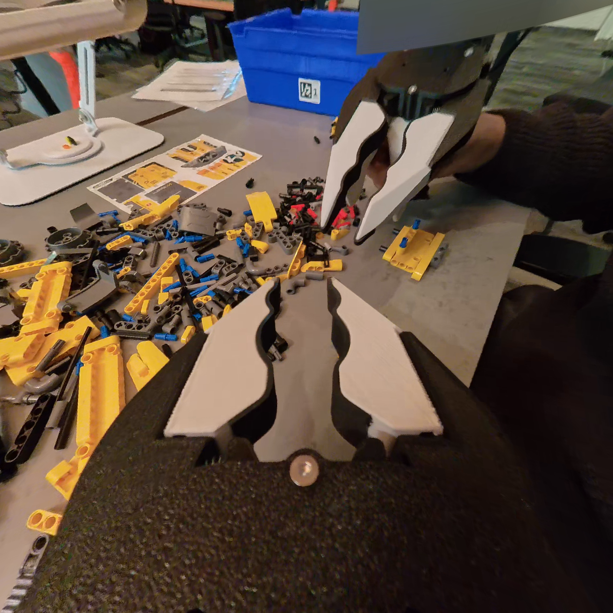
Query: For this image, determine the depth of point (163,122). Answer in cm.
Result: 44.9
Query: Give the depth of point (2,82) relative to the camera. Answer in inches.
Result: 102.5
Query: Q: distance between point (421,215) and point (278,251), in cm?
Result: 17.0
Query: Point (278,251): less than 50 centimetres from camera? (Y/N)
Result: Y
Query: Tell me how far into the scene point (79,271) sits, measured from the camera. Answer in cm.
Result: 23.7
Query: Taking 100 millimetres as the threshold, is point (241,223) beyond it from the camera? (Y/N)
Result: Y
